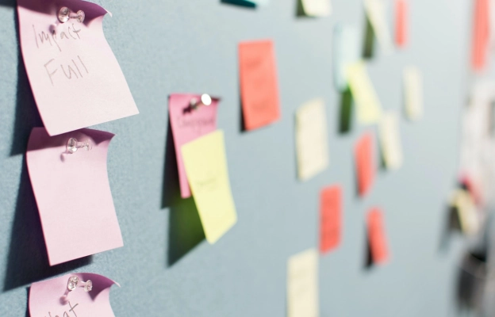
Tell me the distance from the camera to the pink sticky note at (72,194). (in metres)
0.439
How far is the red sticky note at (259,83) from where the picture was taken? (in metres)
0.572
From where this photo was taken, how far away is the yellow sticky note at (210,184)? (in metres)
0.529
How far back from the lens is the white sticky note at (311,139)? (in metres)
0.655
